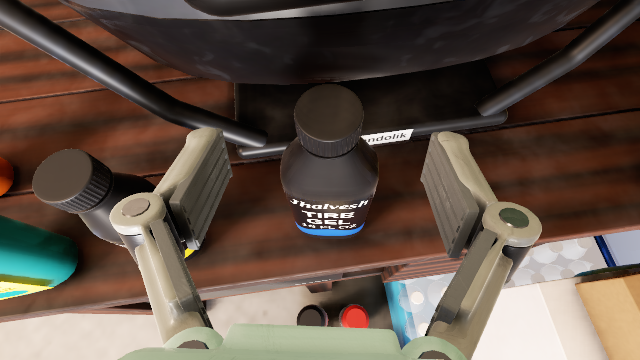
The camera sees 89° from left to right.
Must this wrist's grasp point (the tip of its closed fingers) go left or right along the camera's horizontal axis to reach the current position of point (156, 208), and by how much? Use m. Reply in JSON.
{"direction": "left", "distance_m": 0.051}

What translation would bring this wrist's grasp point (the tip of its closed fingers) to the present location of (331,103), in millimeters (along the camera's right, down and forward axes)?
(3, -29, 23)

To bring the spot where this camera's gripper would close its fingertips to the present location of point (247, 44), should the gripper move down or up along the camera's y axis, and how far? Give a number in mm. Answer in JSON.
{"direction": "up", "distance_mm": 81}

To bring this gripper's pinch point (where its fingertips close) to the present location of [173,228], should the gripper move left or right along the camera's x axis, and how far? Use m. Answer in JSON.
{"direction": "left", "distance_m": 0.050}

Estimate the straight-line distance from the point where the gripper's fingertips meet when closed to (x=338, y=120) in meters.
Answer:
0.028

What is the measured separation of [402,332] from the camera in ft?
2.487

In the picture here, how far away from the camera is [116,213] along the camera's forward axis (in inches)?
3.76

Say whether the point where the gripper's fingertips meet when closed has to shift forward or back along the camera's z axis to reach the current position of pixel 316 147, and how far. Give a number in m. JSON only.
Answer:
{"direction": "forward", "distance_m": 0.023}

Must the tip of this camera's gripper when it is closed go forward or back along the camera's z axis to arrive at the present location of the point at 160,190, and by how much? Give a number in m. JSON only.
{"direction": "back", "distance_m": 0.032}

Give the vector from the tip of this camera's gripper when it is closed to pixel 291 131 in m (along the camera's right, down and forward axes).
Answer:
(-0.033, -0.044, 0.215)

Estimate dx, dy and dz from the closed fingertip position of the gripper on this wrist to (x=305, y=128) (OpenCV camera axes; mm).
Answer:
(-9, -16, 18)

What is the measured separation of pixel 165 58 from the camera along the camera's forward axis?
0.257 meters

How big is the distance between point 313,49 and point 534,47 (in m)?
0.343

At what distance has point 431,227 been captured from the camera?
0.326 meters

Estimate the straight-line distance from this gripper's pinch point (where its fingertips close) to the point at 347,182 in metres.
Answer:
0.063

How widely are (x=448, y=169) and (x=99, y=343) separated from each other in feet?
3.620

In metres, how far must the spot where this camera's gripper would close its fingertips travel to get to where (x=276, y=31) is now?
0.109

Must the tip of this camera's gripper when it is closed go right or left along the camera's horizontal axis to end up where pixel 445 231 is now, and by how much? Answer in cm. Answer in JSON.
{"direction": "right", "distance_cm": 4.2}

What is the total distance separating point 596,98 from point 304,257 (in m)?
0.382

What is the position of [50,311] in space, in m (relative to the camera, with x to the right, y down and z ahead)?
(-0.254, 0.124, 0.307)
